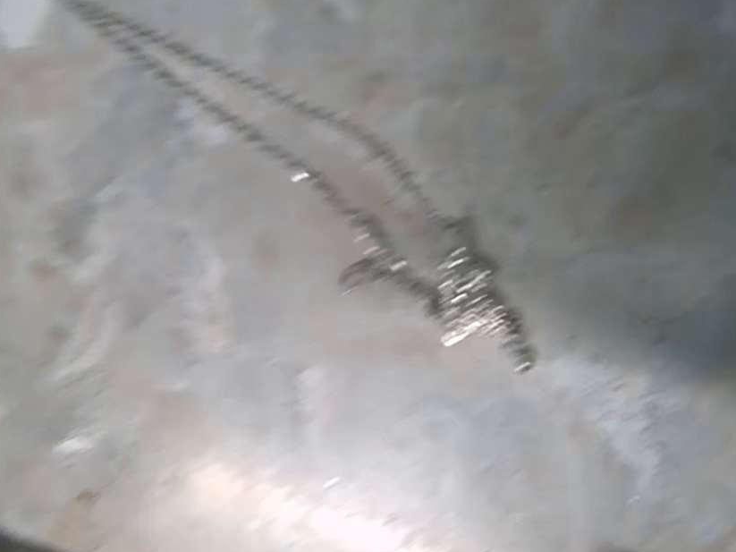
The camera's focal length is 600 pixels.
<question>Does the camera see the surface at (441,80) from a shorter distance than the surface at (42,502)? (Y/N)</question>
<answer>Y</answer>
<question>Please determine how far apart the surface at (335,525) and the surface at (42,502) are. No need to be exact. Tell me briefly.</question>
<answer>That's roughly 10 cm.</answer>
<question>Tell which is farther away: the surface at (710,134) or the surface at (335,525). Tell me briefly.</question>
<answer>The surface at (335,525) sits farther back.</answer>
<question>Give me the range from the camera to the surface at (551,529). No need to be exact. Tell me briefly.</question>
<answer>15 cm or so.</answer>
<question>How far from the camera would you say the surface at (621,57) is? No need to be exact. Tell me briefly.</question>
<answer>The camera is 13 cm from the surface at (621,57).</answer>
<question>How far into the scene is the surface at (415,354), counting from the camera? No need to be exact. Tell me briefly.</question>
<answer>Maybe 15 cm.</answer>
<question>how far between the surface at (621,57) and the surface at (710,134)
No need to be exact. Tell me briefly.</question>
<answer>Roughly 2 cm in a straight line.</answer>
